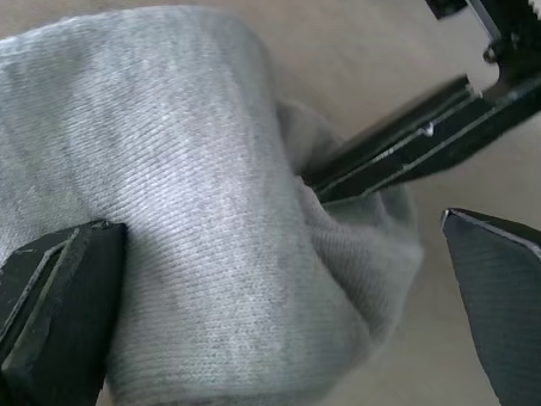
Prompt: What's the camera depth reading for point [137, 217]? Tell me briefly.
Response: Close to 3.4 inches.

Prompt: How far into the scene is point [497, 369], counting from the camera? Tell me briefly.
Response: About 3.2 inches.

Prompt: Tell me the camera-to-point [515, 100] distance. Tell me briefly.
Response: 4.7 inches.

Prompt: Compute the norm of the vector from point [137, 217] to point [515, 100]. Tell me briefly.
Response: approx 3.8 inches

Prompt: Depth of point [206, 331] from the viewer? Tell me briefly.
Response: The depth is 3.1 inches.

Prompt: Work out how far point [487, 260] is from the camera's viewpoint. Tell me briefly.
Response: About 3.4 inches.

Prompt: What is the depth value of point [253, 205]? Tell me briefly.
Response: Point [253, 205] sits about 3.2 inches away.

